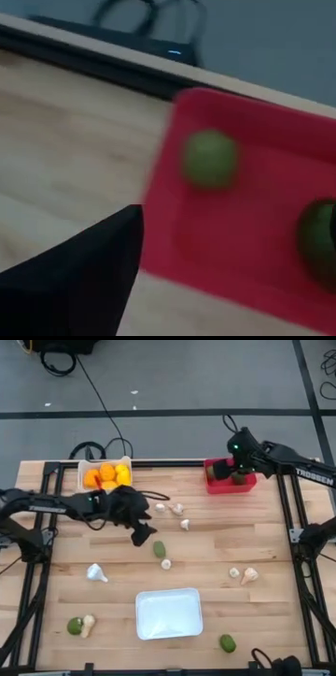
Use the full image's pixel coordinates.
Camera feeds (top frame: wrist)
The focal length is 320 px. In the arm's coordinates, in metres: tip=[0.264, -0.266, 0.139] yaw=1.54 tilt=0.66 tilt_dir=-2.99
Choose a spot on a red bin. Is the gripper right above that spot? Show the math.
Red bin: at (304, 197)
Where the gripper would land: (250, 239)
Error right in the picture ≈ 0.044 m
Error up in the picture ≈ 0.032 m
Picture right, in the arm's axes = (cos(yaw), sin(yaw)) = (cos(1.54), sin(1.54)) = (0.031, 1.000)
Picture up, in the arm's axes = (-sin(yaw), cos(yaw)) = (-1.000, 0.031)
Move = error right × picture right + error up × picture up = 0.044 × (0.031, 1.000) + 0.032 × (-1.000, 0.031) = (-0.031, 0.045) m
New position = tip + move = (0.264, -0.266) + (-0.031, 0.045) = (0.233, -0.221) m
Length of the move = √((-0.031)² + 0.045²) = 0.055 m
Lined up (within 0.02 m)? 0.055 ≥ 0.02, so no
